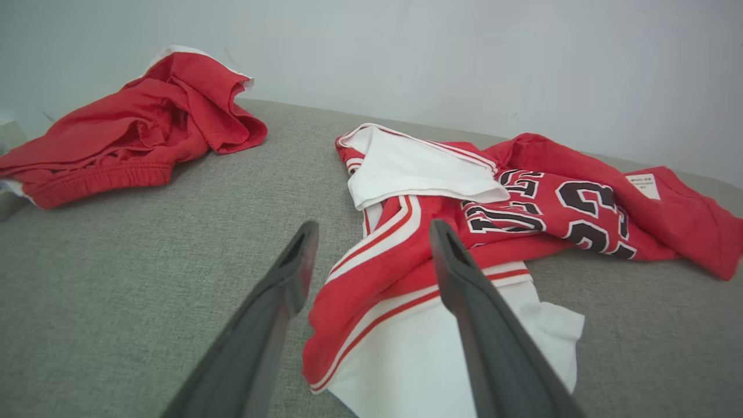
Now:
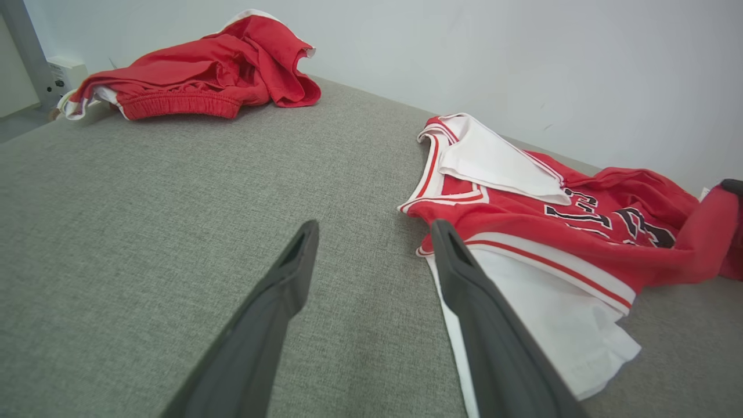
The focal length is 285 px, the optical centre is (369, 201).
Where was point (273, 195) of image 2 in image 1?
[220, 281]
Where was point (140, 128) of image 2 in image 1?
[59, 216]
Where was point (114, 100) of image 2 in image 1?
[20, 192]
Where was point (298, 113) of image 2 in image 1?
[244, 158]
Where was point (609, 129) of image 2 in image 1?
[576, 105]
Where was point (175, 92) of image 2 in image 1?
[90, 168]
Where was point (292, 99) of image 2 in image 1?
[236, 142]
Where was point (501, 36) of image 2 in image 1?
[454, 28]
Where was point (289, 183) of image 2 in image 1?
[239, 258]
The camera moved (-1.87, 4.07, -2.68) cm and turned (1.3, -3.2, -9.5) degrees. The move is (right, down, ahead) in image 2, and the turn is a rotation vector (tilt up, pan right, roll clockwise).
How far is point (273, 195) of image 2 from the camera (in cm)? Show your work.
Same point in image 1: (220, 281)
Lens distortion: small
With the camera's turn undone = (220, 281) rotated by (-1.3, 3.2, 9.5) degrees = (228, 262)
Shift in y = 262 − 195 = 67 px
Pixels from centre = 262 − 201 = 61 px
Depth = (focal length × move down − pixels from centre × move ahead) ÷ shift = (285 × 4.07 − 61 × (-2.68)) ÷ 67 = (1159.95 − (-163.48)) ÷ 67 = 1323.43 ÷ 67 = 19.8 cm
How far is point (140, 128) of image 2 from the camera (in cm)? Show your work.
Same point in image 1: (59, 216)
Lens distortion: too large to triangulate
Depth ≈ 22.9 cm
